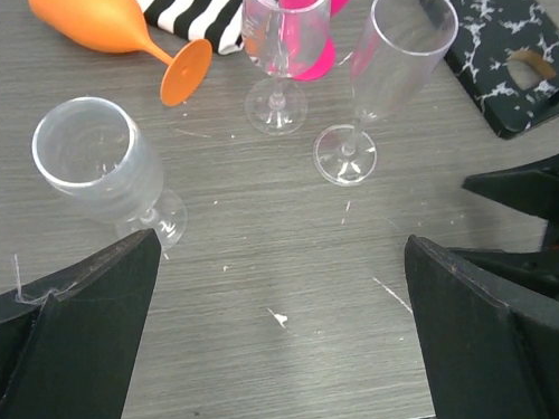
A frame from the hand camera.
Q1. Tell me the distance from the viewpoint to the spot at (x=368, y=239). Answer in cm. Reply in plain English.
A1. The spot at (x=368, y=239) sits 42.9cm from the camera.

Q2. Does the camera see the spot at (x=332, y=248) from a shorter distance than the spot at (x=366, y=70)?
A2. no

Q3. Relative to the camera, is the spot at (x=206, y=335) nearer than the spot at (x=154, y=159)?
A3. no

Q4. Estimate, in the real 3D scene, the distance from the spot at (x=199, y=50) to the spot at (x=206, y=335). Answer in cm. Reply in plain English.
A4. Straight-line distance, the spot at (x=199, y=50) to the spot at (x=206, y=335): 26.9cm.

